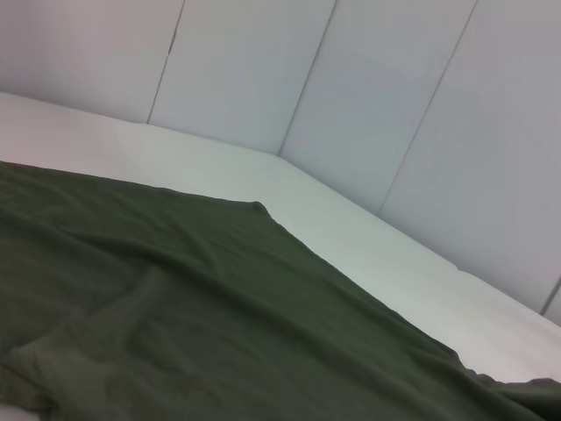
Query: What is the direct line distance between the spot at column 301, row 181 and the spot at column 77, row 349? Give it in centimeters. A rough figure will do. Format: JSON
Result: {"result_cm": 86}
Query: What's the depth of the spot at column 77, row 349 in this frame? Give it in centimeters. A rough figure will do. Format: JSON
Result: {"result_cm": 33}
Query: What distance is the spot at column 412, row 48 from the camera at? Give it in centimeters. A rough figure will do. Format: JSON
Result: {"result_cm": 111}
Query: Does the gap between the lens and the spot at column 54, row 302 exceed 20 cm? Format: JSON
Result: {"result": true}
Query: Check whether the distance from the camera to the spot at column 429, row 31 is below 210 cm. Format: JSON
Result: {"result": true}
